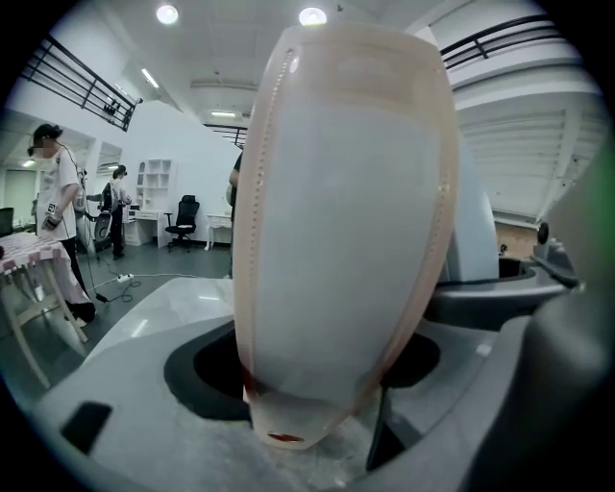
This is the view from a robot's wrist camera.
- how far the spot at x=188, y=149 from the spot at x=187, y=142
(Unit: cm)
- 17.3 centimeters.
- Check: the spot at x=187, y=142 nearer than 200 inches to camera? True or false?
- True.
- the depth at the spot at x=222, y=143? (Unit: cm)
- 259.9 centimeters.
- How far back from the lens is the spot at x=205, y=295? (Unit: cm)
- 33.9 centimeters.
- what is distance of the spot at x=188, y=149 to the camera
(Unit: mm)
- 2339 millimeters.
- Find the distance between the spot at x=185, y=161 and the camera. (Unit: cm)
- 238.5 centimeters.
